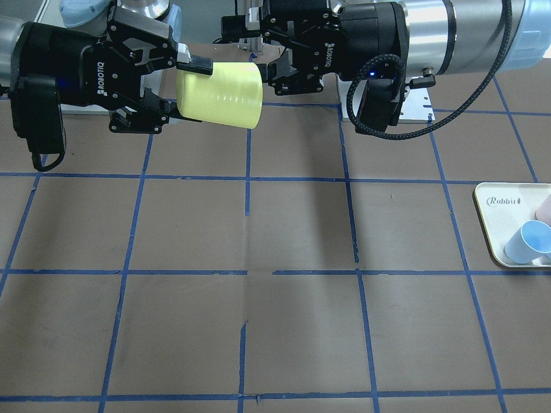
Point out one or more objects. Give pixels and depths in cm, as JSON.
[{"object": "cream rabbit tray", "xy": [503, 208], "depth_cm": 95.4}]
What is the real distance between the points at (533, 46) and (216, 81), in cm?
32.0
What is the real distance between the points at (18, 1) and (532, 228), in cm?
310.3
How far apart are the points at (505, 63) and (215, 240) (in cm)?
64.0
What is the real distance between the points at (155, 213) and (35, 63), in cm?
55.2
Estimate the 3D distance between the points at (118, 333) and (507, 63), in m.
0.76
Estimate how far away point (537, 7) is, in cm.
38.9
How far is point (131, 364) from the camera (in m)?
0.75
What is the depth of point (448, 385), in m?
0.76
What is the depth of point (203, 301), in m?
0.82
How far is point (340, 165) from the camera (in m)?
1.00
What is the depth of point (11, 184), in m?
0.93
